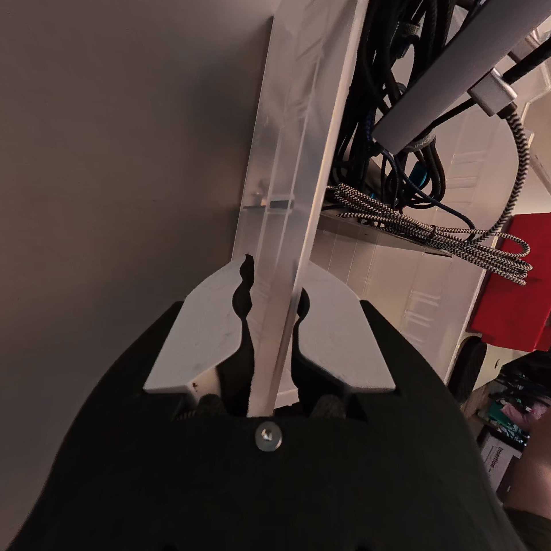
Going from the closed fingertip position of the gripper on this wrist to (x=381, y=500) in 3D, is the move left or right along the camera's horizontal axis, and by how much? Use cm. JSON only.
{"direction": "right", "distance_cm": 1.9}

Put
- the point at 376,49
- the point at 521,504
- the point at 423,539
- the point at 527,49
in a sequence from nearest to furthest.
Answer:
the point at 423,539 → the point at 527,49 → the point at 376,49 → the point at 521,504

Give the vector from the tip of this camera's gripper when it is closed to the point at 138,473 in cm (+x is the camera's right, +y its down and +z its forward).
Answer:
(-2.6, 4.7, -9.9)

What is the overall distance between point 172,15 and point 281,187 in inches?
4.68

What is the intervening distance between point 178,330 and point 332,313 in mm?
56

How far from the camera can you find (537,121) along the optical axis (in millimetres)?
450

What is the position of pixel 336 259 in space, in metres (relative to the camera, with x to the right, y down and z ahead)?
(0.064, -0.016, 0.243)

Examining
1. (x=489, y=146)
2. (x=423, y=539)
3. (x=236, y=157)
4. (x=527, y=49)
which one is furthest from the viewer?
(x=489, y=146)

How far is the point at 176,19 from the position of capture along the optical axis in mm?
133

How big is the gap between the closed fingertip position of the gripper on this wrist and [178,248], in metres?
0.072

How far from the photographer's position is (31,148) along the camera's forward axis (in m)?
0.116

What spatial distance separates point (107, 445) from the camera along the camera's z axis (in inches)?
2.05

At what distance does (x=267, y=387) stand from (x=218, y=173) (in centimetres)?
14.4

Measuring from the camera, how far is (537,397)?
3.236 metres

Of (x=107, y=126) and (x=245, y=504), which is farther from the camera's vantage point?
(x=107, y=126)

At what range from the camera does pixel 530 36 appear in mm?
93

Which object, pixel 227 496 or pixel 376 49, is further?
pixel 376 49

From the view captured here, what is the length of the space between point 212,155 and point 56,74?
0.081 meters

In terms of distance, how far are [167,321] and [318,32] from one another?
146 millimetres

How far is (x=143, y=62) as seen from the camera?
0.429 ft

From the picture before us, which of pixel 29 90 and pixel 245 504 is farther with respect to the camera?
pixel 29 90

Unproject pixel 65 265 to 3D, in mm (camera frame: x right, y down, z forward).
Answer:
(-122, -6, 134)

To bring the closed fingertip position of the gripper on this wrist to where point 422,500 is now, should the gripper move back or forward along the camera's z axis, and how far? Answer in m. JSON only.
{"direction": "back", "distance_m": 0.103}

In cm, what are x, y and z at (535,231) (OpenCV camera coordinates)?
(51.8, -8.8, 46.1)

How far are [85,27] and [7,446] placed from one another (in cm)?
23.8

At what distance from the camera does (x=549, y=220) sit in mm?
445

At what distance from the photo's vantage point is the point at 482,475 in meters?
0.047
